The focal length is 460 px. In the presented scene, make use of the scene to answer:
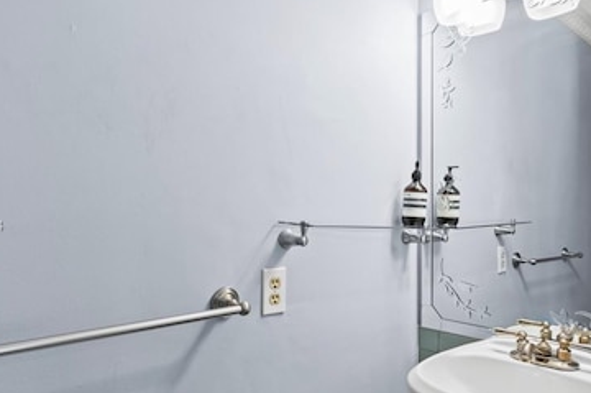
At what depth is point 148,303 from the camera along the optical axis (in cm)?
97

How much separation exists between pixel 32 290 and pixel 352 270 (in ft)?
2.66

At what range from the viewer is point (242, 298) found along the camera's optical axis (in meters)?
1.11

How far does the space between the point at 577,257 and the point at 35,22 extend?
4.39ft

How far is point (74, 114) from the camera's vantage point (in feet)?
2.98

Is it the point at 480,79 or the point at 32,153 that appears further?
the point at 480,79

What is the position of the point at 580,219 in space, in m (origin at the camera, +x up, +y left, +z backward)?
(-0.06, -0.76, -1.19)

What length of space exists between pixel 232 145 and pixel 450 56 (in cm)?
82

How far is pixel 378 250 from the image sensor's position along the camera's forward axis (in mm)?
1408

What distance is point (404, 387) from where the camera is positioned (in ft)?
4.80

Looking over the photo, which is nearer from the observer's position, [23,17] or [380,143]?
[23,17]

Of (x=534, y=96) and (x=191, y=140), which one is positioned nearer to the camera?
(x=191, y=140)

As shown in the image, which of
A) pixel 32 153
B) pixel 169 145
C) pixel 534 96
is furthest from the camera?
pixel 534 96

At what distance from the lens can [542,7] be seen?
1.26 m

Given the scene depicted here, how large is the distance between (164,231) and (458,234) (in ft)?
3.03

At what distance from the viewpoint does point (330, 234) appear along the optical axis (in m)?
1.29

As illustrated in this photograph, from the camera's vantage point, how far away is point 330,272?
1.29m

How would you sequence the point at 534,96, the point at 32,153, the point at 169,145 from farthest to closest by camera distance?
the point at 534,96, the point at 169,145, the point at 32,153

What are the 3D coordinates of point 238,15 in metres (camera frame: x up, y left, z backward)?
(0.43, 0.13, -1.14)

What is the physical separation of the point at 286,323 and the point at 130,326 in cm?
43

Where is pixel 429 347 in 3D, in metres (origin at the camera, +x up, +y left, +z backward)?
(-0.50, -0.45, -1.48)

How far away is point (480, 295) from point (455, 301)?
0.09 metres

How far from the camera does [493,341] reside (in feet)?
4.22
